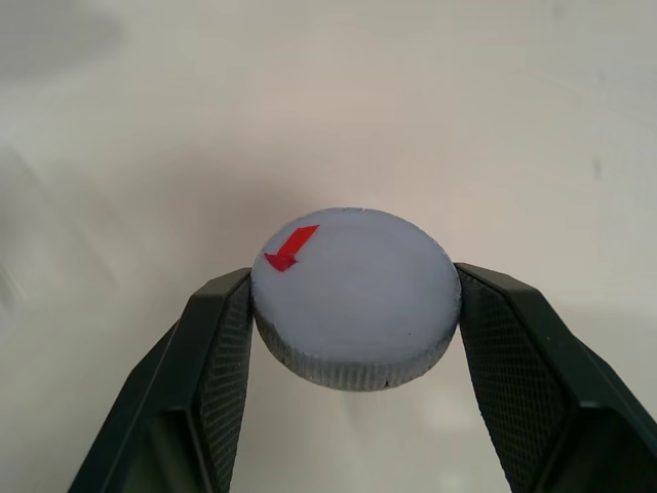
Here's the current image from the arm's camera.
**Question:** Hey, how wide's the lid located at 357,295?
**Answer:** It's about 4.6 centimetres across.

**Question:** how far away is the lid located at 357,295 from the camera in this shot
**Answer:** It's about 8.6 centimetres away.

